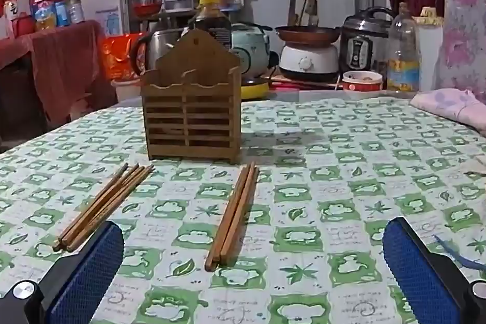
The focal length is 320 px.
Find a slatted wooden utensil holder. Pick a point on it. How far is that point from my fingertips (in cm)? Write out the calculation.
Where the fingertips would meet: at (256, 220), depth: about 12.9 cm
Slatted wooden utensil holder: at (191, 94), depth: about 45.6 cm
Ahead = object depth - fingertip depth = 45.6 - 12.9 = 32.7 cm
Right of the fingertips: about -9.1 cm
Down from the fingertips: about -9.2 cm
Straight-line distance = sqrt(ahead^2 + right^2 + down^2) = sqrt(32.7^2 + (-9.1)^2 + (-9.2)^2) = 35.2 cm
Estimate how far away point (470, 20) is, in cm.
63.3
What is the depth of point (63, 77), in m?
1.81
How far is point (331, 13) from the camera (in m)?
2.37
